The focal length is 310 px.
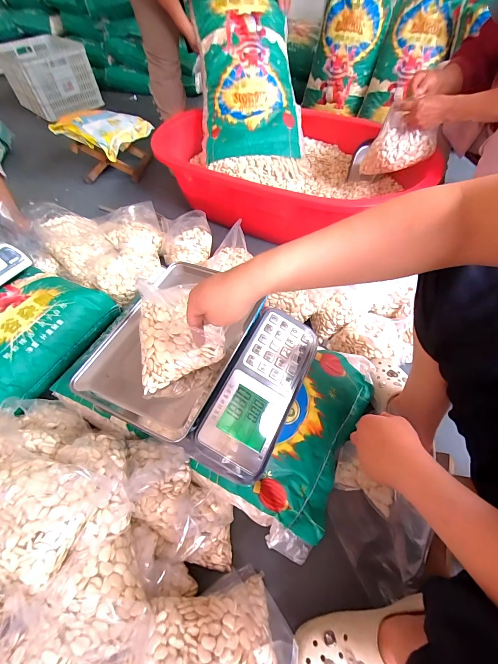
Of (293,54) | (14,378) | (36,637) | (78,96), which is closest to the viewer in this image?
(36,637)

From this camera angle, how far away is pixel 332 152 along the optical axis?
3.907 feet

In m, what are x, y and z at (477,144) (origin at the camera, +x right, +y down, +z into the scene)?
(0.743, -0.610, 1.006)

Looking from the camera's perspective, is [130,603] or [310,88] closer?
[130,603]

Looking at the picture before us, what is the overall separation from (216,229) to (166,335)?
0.813 m

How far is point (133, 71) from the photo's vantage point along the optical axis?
214.6cm

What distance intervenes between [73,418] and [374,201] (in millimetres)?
887

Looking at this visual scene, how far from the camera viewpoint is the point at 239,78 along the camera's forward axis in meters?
1.099

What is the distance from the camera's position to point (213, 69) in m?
1.119

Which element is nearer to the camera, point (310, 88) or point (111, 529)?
point (111, 529)

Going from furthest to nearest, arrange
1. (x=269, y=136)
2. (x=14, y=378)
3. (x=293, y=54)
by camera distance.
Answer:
(x=293, y=54), (x=269, y=136), (x=14, y=378)

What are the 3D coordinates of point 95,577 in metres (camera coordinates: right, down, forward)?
(-0.219, 0.351, 0.442)

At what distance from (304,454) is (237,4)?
1.494 metres

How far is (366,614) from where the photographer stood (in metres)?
0.482

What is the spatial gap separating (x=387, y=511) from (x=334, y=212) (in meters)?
0.702

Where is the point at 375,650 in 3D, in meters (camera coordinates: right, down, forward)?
(0.177, 0.447, 0.435)

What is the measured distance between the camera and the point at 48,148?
1684 millimetres

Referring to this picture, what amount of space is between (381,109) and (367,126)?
417 mm

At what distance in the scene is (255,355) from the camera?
0.573 m

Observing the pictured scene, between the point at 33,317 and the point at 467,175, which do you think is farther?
the point at 467,175

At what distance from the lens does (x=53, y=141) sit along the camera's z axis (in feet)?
5.694

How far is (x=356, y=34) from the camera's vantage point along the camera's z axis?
1.340 meters

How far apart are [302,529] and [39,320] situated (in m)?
0.748
